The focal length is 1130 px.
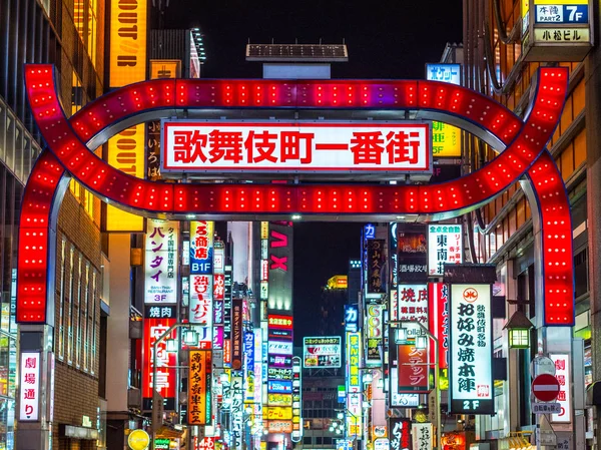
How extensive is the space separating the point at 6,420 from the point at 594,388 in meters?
13.9

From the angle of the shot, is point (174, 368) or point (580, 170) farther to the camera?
point (174, 368)

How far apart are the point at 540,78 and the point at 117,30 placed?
89.4ft

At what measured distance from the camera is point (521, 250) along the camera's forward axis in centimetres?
4047

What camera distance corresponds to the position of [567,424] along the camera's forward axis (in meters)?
18.3

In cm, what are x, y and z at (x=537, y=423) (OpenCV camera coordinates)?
(388, 324, 1844)

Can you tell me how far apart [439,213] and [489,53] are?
28.4 meters

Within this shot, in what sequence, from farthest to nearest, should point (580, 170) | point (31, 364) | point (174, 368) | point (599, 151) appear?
point (174, 368) > point (580, 170) > point (599, 151) > point (31, 364)

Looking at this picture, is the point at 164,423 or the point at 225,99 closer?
the point at 225,99

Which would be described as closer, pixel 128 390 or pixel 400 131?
pixel 400 131

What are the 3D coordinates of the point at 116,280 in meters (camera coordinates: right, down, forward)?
(-8.12, 2.43, 49.78)

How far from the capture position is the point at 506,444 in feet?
145

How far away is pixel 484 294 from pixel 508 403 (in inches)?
353

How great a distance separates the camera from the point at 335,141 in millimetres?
19578

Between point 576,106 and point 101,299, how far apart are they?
24593 mm

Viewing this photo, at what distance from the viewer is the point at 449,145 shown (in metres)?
47.1

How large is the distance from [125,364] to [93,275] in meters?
7.71

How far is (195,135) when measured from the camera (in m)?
19.6

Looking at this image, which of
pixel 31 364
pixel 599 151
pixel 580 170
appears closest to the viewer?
pixel 31 364

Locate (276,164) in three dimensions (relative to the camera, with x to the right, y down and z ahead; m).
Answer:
(-0.41, -1.04, 19.50)

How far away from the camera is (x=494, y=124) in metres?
19.4

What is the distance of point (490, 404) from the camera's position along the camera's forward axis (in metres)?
35.8

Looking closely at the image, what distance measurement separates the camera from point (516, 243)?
136ft
